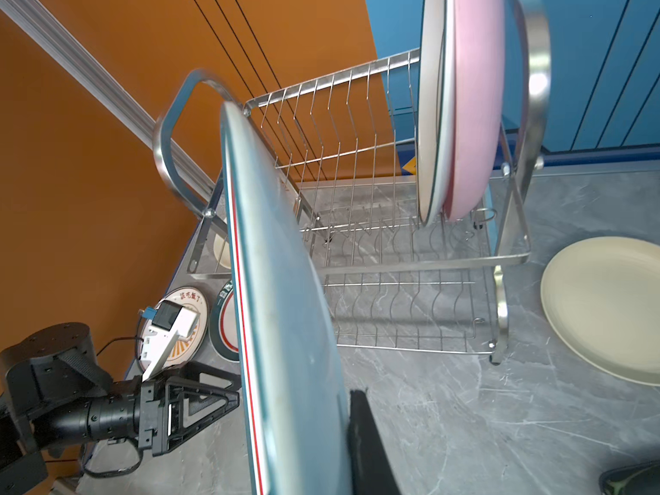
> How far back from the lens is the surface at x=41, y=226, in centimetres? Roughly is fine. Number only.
59
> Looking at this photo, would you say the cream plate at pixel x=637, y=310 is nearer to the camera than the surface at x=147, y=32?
yes
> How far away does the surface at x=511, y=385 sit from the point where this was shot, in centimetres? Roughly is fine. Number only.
42
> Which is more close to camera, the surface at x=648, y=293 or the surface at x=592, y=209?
surface at x=648, y=293
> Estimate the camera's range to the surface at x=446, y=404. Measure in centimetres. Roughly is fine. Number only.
44
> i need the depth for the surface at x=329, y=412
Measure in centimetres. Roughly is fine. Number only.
7
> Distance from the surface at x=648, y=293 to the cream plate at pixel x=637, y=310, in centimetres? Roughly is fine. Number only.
3
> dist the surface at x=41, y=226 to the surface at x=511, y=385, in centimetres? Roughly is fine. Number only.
89
